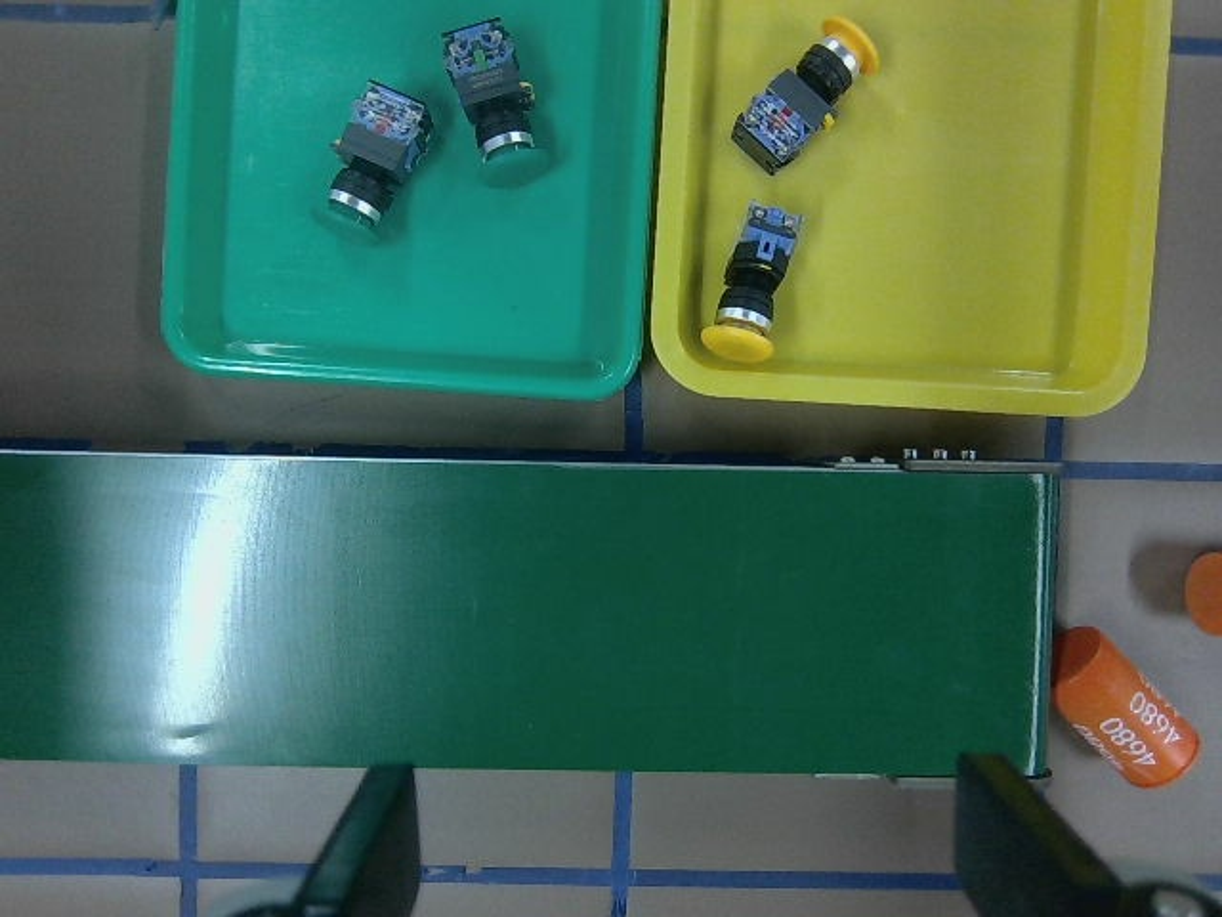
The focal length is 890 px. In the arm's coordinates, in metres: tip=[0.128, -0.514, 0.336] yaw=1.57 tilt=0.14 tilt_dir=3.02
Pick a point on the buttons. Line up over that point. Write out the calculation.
Buttons: pixel (757, 285)
Where the gripper would land: (633, 593)
Offset right in the image ≈ 0.067 m
Offset up in the image ≈ 0.153 m
Image right, in the arm's axes = (cos(yaw), sin(yaw)) = (cos(1.57), sin(1.57)) = (0.001, 1.000)
Image up, in the arm's axes = (-sin(yaw), cos(yaw)) = (-1.000, 0.001)
Move = offset right * image right + offset up * image up = 0.067 * (0.001, 1.000) + 0.153 * (-1.000, 0.001) = (-0.153, 0.067) m
New position = tip + move = (0.128, -0.514) + (-0.153, 0.067) = (-0.025, -0.447) m
Distance to move = sqrt((-0.153)^2 + 0.067^2) = 0.167 m
Already lined up (within 0.02 m)? 0.167 >= 0.02, so no
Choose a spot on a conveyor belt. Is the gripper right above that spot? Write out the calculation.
Conveyor belt: pixel (209, 572)
Where the gripper would land: (633, 593)
Offset right in the image ≈ -0.205 m
Offset up in the image ≈ 0.014 m
Image right, in the arm's axes = (cos(yaw), sin(yaw)) = (cos(1.57), sin(1.57)) = (0.001, 1.000)
Image up, in the arm's axes = (-sin(yaw), cos(yaw)) = (-1.000, 0.001)
Move = offset right * image right + offset up * image up = -0.205 * (0.001, 1.000) + 0.014 * (-1.000, 0.001) = (-0.014, -0.205) m
New position = tip + move = (0.128, -0.514) + (-0.014, -0.205) = (0.114, -0.719) m
Distance to move = sqrt((-0.014)^2 + (-0.205)^2) = 0.205 m
Lined up (within 0.02 m)? 0.205 >= 0.02, so no
